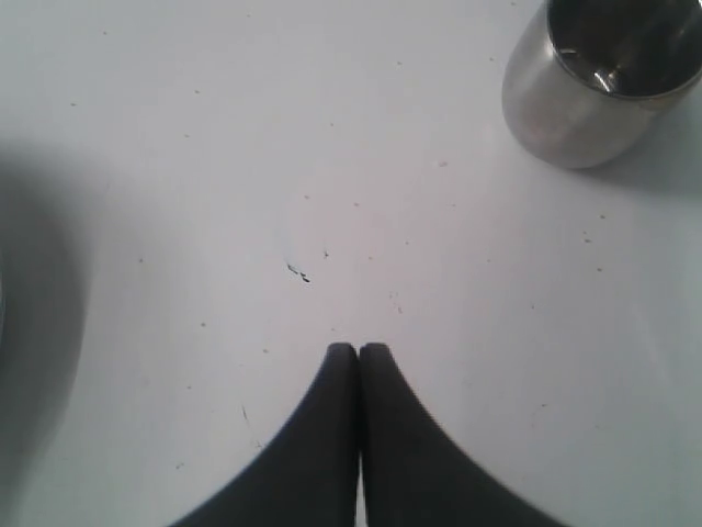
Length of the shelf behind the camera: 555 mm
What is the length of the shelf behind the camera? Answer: 555 mm
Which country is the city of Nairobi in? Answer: Nairobi is in Kenya.
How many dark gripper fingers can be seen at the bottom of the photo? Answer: Two
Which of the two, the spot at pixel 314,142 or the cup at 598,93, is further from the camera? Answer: The spot at pixel 314,142
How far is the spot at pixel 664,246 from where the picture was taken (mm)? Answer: 265 mm
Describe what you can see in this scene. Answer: A shiny metal container with an open top sits on a pale, scuffed surface at the upper right. Two dark gripper fingers reach in from the bottom edge, close together. A soft shadow falls along the left side, and small dark specks and marks are scattered over the surface.
